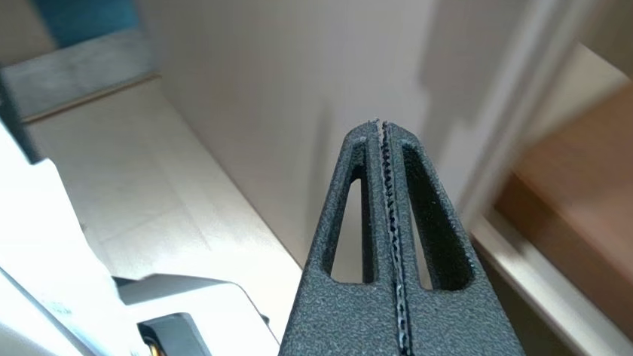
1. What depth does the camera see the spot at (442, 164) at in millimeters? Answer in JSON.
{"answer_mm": 491}
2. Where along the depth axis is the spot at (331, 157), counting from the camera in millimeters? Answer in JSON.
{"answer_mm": 707}
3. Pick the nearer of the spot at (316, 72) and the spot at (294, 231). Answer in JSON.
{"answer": "spot at (316, 72)"}
